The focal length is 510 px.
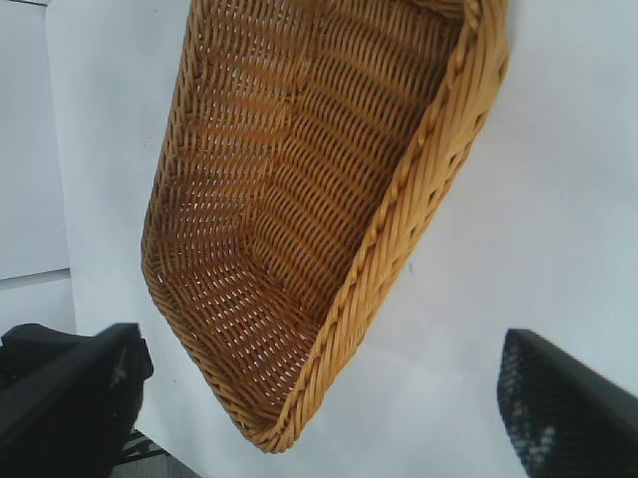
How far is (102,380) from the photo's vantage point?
0.10 metres

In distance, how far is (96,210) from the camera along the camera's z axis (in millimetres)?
605

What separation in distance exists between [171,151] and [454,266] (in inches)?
7.42

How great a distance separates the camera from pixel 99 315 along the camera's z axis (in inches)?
24.34

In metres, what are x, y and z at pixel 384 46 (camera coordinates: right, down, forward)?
(0.037, -0.109, 0.308)

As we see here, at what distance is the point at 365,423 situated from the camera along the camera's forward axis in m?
0.34

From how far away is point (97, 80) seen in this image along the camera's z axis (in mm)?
581

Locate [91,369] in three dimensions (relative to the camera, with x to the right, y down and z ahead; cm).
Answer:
(-4.3, 2.6, 9.6)

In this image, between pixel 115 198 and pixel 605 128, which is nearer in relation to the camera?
pixel 605 128

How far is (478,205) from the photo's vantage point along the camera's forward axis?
27.8 centimetres

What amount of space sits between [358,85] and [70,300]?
1.857 ft

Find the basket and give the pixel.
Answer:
(419,204)

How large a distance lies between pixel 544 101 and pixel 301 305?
20.8 cm

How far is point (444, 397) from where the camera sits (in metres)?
0.30

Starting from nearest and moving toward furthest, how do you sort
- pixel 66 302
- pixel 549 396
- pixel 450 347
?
pixel 549 396, pixel 450 347, pixel 66 302

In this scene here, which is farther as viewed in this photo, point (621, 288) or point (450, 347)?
point (450, 347)

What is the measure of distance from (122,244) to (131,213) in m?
0.04

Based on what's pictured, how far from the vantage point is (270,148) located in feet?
1.21
